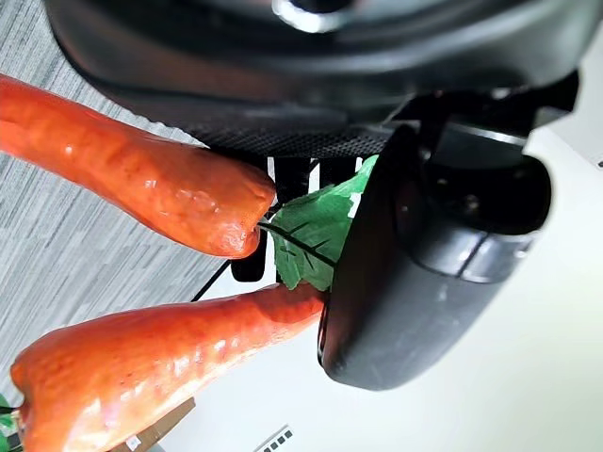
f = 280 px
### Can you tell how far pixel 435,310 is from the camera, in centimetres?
around 6.6 centimetres

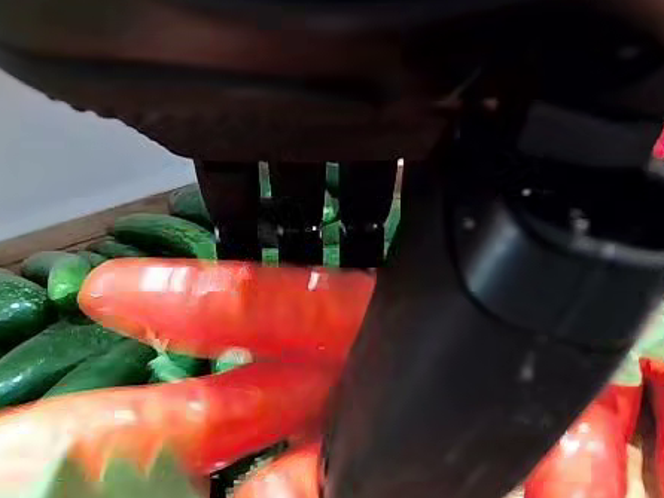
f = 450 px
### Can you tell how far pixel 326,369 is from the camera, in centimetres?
around 10.5 centimetres

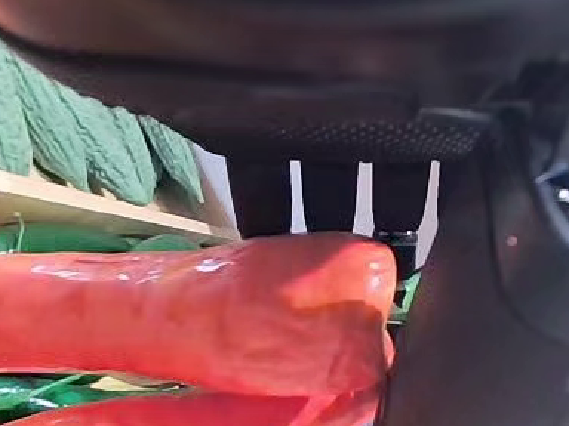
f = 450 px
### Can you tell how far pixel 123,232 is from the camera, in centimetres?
around 41.4 centimetres

